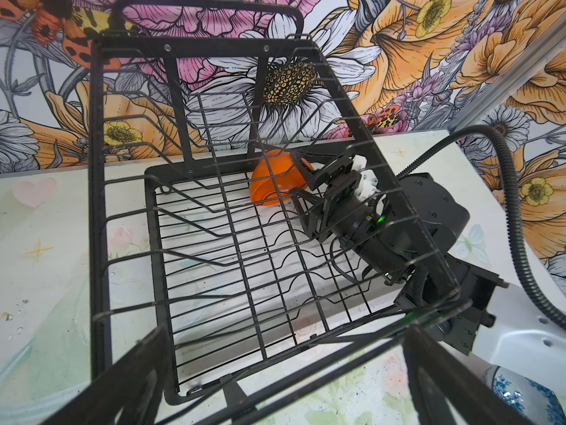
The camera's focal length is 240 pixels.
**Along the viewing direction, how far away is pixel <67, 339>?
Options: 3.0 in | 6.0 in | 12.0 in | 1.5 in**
12.0 in

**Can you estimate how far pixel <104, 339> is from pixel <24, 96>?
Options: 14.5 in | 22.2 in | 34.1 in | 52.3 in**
14.5 in

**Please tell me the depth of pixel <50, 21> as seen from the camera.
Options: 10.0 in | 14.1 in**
10.0 in

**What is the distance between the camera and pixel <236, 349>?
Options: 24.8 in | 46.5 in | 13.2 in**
13.2 in

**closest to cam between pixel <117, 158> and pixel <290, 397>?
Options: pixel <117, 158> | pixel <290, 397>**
pixel <290, 397>

